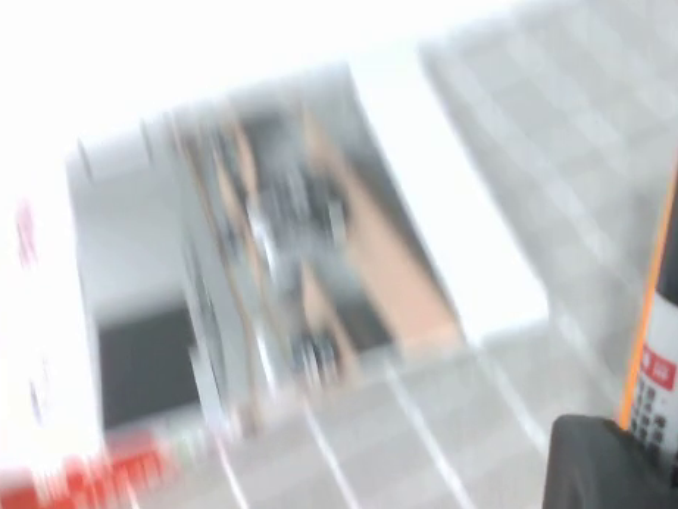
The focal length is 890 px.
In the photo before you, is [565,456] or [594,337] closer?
[565,456]

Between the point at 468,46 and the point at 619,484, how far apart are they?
599mm

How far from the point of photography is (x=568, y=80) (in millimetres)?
625

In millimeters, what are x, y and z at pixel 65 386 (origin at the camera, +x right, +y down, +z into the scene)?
(-147, 71, 476)

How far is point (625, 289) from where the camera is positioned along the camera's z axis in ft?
1.64

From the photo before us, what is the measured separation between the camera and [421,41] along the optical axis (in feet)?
2.08

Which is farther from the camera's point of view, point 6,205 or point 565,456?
point 6,205

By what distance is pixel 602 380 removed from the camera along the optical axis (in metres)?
0.46

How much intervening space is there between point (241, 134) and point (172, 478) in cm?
24.4

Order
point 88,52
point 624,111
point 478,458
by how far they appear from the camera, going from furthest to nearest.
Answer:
point 624,111, point 88,52, point 478,458

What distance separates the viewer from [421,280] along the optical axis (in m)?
0.50

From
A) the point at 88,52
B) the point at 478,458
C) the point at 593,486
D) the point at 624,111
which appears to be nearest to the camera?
the point at 593,486

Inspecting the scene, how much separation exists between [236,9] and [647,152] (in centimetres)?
26.9

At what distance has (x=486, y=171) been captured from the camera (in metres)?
0.58

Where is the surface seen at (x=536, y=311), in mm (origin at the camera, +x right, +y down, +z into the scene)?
(107, 31, 486)

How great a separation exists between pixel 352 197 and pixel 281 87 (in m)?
0.12

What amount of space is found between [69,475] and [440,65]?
384 mm

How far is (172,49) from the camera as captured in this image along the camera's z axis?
53.8cm

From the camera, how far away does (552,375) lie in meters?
0.47

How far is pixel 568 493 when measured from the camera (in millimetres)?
107

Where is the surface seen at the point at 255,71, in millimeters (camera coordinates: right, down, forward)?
(-54, -117, 578)

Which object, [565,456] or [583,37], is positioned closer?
[565,456]

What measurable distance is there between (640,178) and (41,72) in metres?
0.36
